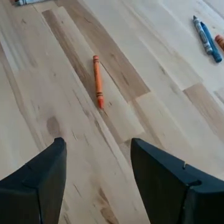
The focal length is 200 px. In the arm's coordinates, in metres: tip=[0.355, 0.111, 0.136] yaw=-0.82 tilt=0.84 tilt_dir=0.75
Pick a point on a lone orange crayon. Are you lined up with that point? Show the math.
Lone orange crayon: at (97, 81)
Where the gripper would land if lowered straight down: (92, 183)
Error right in the picture ≈ 0.009 m
Error up in the picture ≈ 0.145 m
Picture right, in the arm's axes = (cos(yaw), sin(yaw)) = (cos(-0.82), sin(-0.82)) = (0.682, -0.731)
Picture up, in the arm's axes = (-sin(yaw), cos(yaw)) = (0.731, 0.682)
Move = error right × picture right + error up × picture up = 0.009 × (0.682, -0.731) + 0.145 × (0.731, 0.682) = (0.112, 0.092) m
Target = tip + move = (0.355, 0.111) + (0.112, 0.092) = (0.467, 0.203) m
Length of the move = √(0.112² + 0.092²) = 0.145 m
Lined up (within 0.02 m)? 0.145 ≥ 0.02, so no
